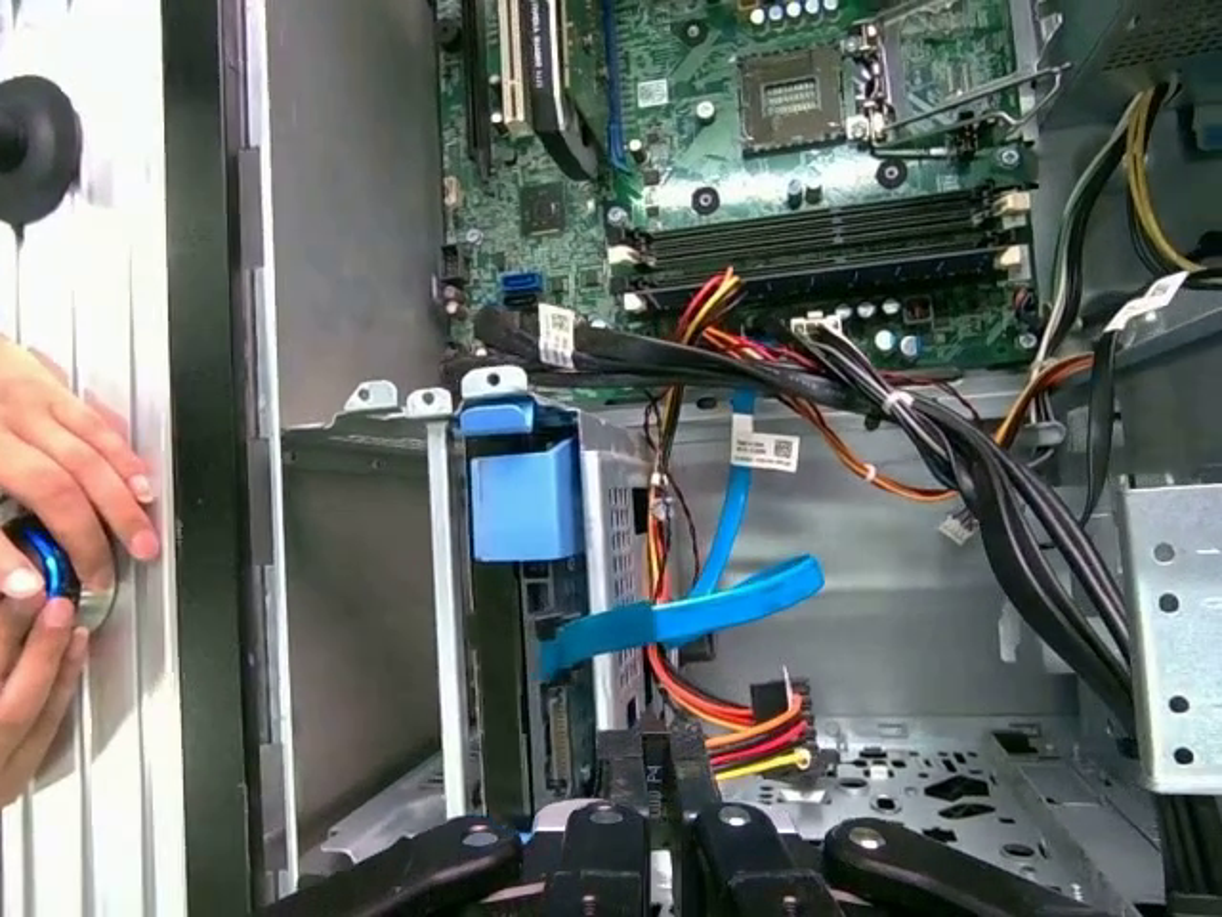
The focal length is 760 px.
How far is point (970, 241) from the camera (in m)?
0.288
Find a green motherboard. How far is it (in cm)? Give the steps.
Position in the image: (728, 113)
Endpoints: (445, 184), (1032, 184)
Size in pixels = 1032 - 445 = 587 px
Real size ≈ 24.2 cm
Distance = focal length * real size / size in pixels = 760 * 24.2 / 587 = 31.3 cm
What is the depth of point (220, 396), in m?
0.188
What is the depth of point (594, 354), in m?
0.254
